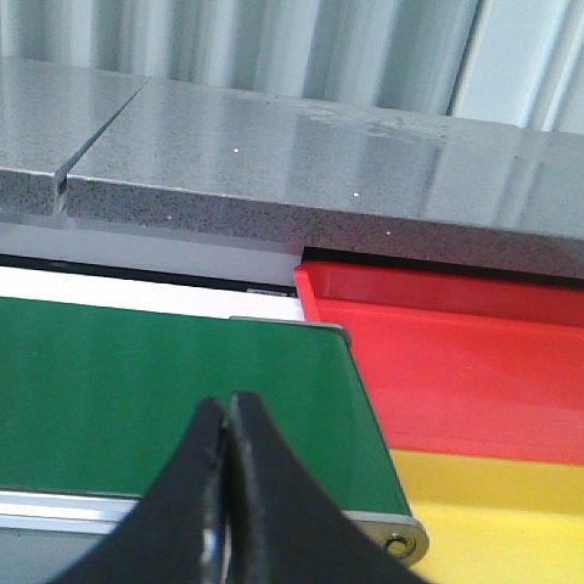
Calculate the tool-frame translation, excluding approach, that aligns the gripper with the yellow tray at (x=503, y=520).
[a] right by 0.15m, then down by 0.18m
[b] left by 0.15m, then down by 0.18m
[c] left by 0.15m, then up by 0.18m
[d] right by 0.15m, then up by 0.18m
[a] right by 0.15m, then down by 0.18m
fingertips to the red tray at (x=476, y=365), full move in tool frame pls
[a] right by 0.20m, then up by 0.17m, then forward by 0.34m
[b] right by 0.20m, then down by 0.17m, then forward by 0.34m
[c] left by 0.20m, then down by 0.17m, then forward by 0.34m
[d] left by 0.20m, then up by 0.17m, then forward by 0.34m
[b] right by 0.20m, then down by 0.17m, then forward by 0.34m
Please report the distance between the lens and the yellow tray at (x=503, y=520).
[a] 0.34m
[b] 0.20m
[a] 0.34m
